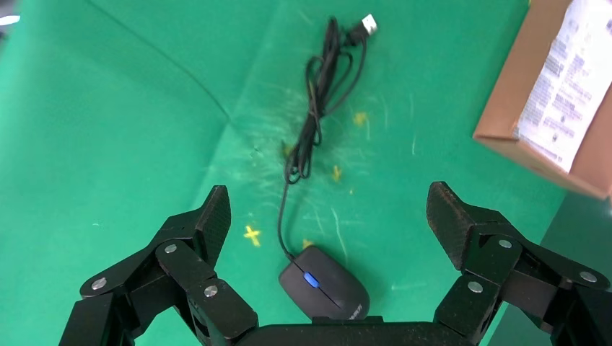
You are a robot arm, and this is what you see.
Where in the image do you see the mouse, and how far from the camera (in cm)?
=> (325, 282), 30.5 cm
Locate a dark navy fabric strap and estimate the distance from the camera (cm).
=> not visible
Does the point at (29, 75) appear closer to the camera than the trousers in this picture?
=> no trousers in this image
